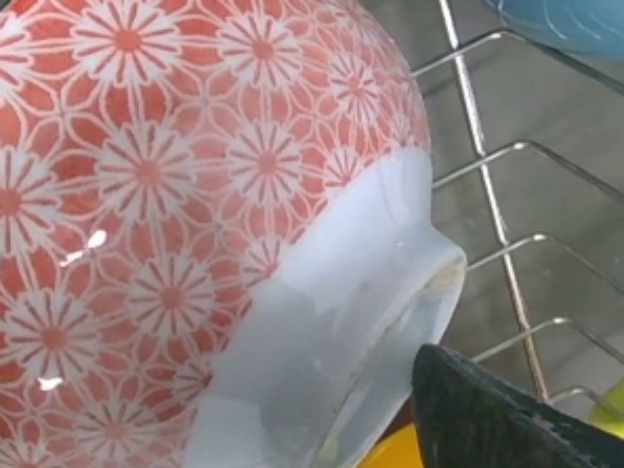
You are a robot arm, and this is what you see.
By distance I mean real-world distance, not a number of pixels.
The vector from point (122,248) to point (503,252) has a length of 187 mm.
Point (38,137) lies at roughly 97 mm from the camera.
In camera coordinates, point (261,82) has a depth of 110 mm.
